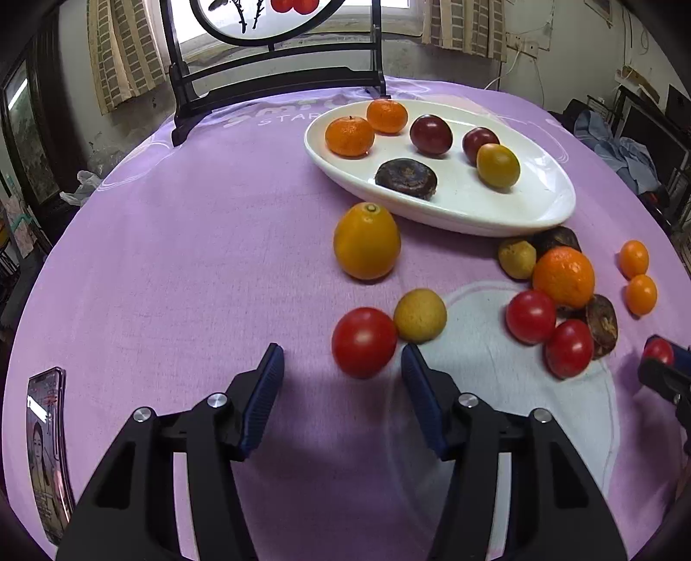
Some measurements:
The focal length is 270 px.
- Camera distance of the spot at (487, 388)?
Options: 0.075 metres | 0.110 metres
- 0.110 metres
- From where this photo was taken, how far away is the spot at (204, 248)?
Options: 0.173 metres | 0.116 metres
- 0.173 metres
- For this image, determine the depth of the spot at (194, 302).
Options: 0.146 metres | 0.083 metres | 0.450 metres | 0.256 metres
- 0.146 metres
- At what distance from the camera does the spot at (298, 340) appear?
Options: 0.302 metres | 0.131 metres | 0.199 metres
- 0.131 metres
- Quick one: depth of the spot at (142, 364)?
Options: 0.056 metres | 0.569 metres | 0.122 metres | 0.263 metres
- 0.122 metres
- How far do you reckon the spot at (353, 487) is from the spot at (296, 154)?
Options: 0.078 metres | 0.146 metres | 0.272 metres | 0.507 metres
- 0.272 metres
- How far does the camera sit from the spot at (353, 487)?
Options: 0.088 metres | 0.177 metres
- 0.088 metres
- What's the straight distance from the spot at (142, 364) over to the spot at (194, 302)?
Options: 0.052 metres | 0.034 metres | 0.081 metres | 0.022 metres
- 0.052 metres
